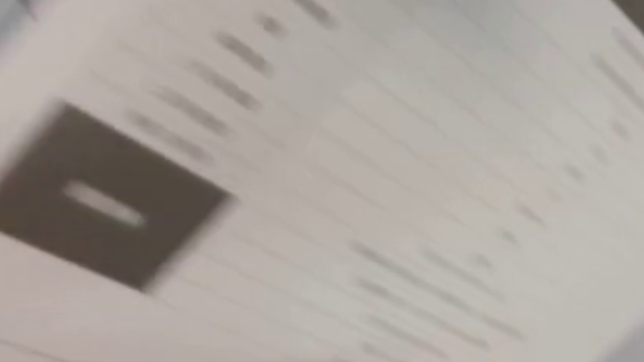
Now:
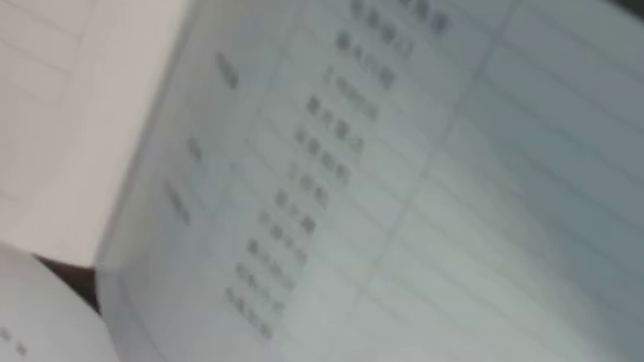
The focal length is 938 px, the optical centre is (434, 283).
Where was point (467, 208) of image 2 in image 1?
out of view
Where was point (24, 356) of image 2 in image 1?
out of view
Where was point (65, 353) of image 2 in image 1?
out of view
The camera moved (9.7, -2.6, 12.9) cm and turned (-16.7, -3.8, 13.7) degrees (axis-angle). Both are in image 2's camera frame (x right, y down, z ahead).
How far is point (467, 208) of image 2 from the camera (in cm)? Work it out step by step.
Match in image 1: out of view, so can't triangulate
Depth by eye ≈ 12.8 cm
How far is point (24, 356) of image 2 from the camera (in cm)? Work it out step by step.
Match in image 1: out of view, so can't triangulate
Depth by eye ≈ 21.9 cm
